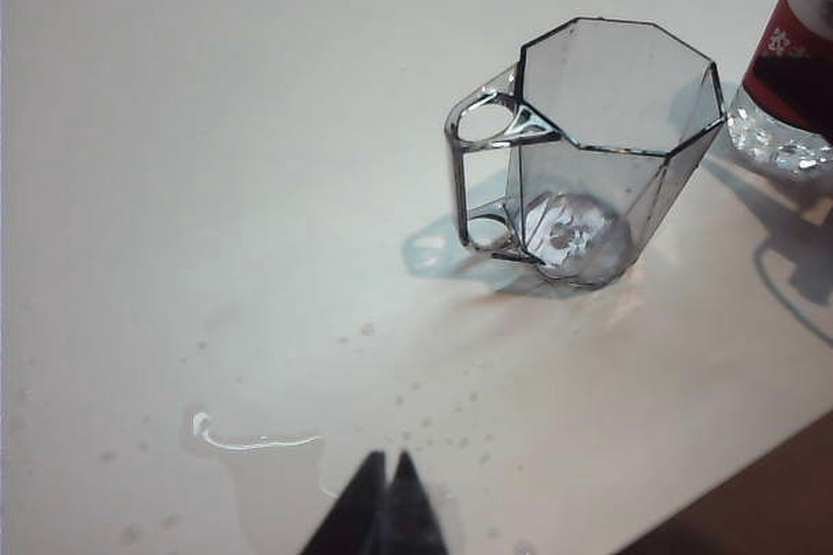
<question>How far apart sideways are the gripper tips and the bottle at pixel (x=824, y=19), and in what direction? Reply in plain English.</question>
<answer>The side offset from the fingertips to the bottle at pixel (x=824, y=19) works out to 0.172 m to the right.</answer>
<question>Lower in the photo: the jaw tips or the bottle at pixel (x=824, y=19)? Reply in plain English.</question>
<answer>In the photo, the jaw tips appear lower than the bottle at pixel (x=824, y=19).</answer>
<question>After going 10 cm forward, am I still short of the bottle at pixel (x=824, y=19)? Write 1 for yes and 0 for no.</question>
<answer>1</answer>
